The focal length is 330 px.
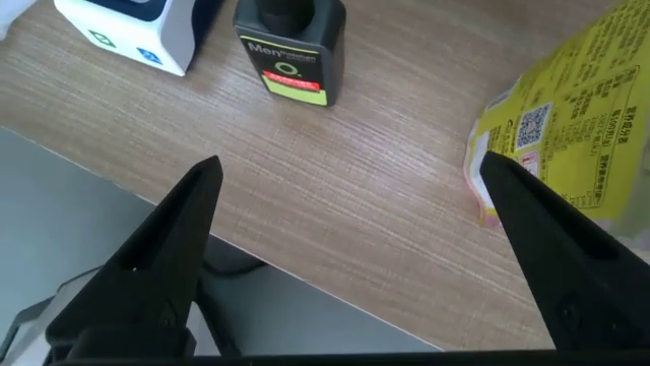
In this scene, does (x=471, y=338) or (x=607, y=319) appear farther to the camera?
(x=471, y=338)

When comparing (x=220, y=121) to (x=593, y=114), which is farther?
(x=220, y=121)

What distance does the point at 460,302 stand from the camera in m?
0.275

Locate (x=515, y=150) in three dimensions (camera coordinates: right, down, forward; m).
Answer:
(0.121, -0.019, 0.206)

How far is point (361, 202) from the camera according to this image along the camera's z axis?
0.288 metres

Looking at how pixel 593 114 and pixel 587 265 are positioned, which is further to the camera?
pixel 593 114

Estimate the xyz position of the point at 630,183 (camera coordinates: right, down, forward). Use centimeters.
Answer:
(11.6, 0.1, 12.3)

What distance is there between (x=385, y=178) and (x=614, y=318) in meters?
0.226

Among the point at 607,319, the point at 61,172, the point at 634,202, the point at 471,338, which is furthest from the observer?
the point at 61,172

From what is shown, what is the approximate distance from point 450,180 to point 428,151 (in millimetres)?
31

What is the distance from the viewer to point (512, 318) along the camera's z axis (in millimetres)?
272

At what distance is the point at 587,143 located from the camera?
148 millimetres

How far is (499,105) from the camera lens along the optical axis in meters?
0.255

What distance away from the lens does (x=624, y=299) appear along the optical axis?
0.211 ft

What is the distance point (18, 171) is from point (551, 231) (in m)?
1.349

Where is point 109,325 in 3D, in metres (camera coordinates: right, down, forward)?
(-0.041, 0.028, 0.063)

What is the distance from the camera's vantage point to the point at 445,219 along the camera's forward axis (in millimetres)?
281

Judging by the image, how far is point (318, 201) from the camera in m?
0.290

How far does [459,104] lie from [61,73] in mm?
364

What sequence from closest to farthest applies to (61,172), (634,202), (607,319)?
(607,319) → (634,202) → (61,172)

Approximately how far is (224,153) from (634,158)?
267 mm

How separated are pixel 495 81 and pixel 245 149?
0.228 metres

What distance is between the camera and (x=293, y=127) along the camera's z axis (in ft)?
0.973
